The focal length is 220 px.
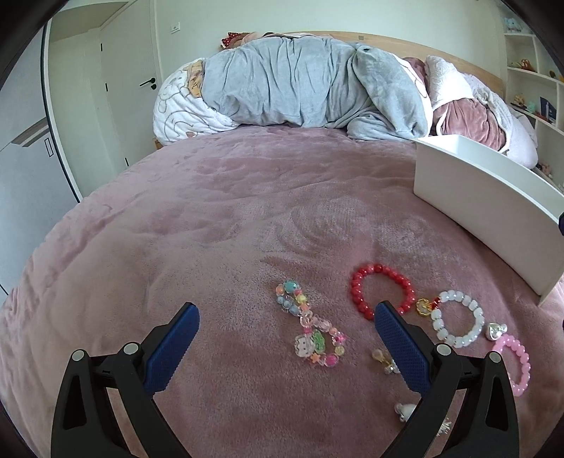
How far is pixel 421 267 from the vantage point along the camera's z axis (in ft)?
0.666

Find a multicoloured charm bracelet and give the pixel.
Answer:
[312,331]

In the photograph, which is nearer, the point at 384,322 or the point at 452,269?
the point at 384,322

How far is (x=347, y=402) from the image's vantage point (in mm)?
124

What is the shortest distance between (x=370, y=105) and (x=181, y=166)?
0.586m

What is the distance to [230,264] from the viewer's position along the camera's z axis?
24.6cm

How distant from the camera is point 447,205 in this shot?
255mm

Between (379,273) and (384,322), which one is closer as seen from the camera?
(384,322)

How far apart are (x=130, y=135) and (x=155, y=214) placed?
206.6 centimetres

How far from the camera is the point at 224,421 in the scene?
0.116 meters

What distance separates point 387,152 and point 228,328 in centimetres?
51.7

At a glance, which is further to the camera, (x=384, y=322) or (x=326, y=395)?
(x=326, y=395)

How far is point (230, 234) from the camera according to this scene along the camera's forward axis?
0.292 meters

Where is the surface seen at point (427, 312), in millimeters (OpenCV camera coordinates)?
(133, 64, 164)

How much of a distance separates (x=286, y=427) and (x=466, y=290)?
0.215 m

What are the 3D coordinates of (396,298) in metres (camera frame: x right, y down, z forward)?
(0.109, 0.054, 0.187)

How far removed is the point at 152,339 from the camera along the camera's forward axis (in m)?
0.070

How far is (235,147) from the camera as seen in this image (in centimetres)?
58.6
